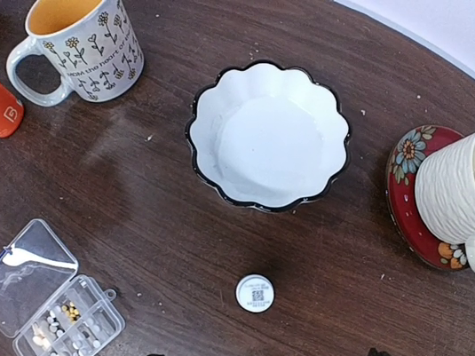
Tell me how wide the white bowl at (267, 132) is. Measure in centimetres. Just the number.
13.4
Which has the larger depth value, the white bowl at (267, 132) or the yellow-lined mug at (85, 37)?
white bowl
